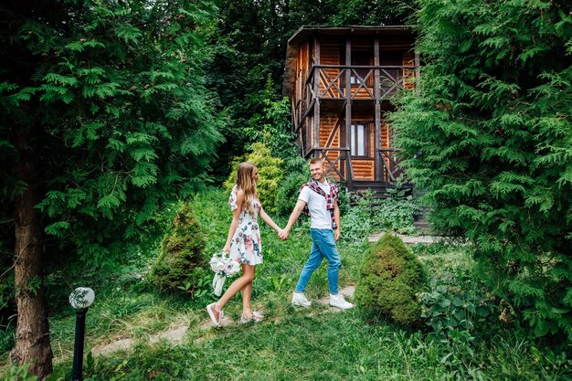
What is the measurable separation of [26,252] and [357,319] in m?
3.10

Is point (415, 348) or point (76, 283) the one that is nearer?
point (415, 348)

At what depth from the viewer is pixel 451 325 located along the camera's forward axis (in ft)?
10.4

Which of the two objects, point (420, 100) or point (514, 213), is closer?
point (514, 213)

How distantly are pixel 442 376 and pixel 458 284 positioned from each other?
140 centimetres

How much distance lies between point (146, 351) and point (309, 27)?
1261cm

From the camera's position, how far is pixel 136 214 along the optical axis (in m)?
2.69

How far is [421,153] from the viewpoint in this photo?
3525 millimetres

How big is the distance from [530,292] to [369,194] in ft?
25.3

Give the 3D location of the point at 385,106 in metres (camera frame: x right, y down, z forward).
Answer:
(4.08, -3.46, 14.50)

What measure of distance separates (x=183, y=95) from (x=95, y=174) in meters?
0.88

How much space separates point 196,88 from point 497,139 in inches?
99.7

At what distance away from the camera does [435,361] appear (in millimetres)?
2992

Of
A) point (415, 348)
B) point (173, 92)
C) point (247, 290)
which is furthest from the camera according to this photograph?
point (247, 290)

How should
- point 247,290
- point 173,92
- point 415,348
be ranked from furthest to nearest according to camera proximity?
point 247,290, point 415,348, point 173,92

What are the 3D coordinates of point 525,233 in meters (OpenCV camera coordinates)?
(1.97, 0.35, 2.89)

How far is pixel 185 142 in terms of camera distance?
2.60 metres

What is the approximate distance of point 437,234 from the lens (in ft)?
12.1

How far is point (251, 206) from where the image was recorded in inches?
157

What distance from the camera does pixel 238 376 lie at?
2.92 meters

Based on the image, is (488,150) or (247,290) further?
(247,290)

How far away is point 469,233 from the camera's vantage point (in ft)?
9.97

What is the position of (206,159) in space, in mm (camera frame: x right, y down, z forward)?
(-649, -252, 2859)
